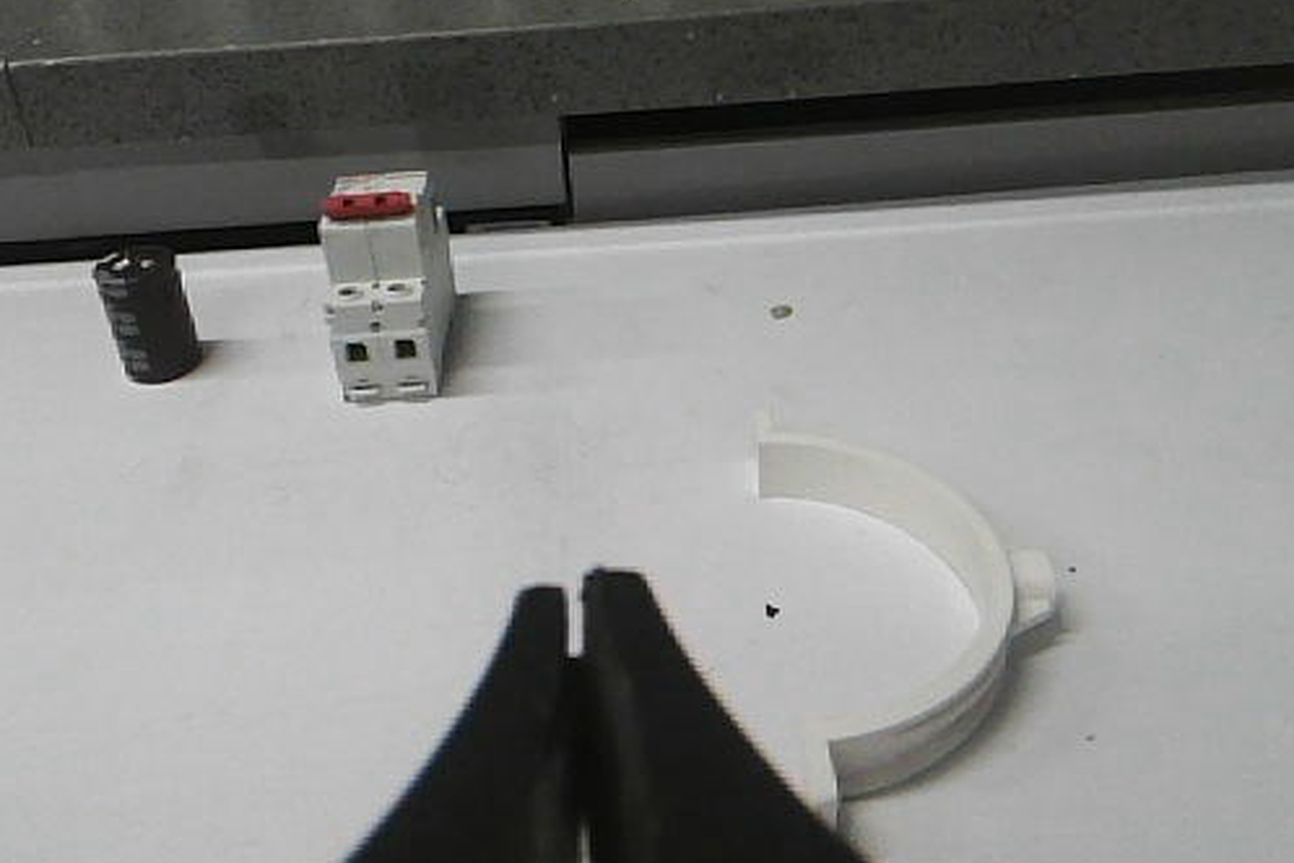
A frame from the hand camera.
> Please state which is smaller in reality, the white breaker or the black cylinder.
black cylinder
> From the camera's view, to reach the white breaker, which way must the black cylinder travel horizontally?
right
